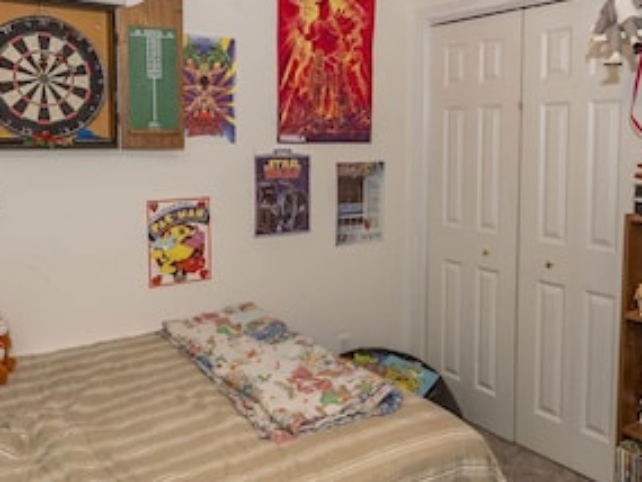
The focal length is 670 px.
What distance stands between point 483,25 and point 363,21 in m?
0.59

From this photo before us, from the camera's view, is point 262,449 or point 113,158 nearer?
point 262,449

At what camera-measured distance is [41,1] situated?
2450 mm

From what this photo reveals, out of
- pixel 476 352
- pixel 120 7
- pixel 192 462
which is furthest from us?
pixel 476 352

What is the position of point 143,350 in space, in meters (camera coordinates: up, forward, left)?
(-0.41, 2.64, 0.67)

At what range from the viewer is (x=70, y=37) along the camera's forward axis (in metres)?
2.52

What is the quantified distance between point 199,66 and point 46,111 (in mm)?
631

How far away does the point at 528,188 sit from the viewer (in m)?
2.88

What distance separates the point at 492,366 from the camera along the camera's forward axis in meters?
3.18

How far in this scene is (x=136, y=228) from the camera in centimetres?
278

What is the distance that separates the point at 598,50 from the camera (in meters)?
2.48

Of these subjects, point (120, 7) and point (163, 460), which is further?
point (120, 7)

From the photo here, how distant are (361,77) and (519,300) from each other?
4.29ft

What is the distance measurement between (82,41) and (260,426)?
62.6 inches

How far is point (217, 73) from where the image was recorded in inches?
112

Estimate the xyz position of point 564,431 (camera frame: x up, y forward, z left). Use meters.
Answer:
(-0.81, 2.86, -1.05)

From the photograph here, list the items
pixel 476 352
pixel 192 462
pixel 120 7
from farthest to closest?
pixel 476 352
pixel 120 7
pixel 192 462

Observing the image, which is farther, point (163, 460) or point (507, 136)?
point (507, 136)

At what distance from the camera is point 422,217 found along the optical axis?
3.47 m

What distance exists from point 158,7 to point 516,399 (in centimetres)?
232

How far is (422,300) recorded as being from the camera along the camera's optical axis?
3.54 metres

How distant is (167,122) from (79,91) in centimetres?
35

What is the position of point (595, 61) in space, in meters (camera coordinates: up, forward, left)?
(0.71, 2.51, -1.09)
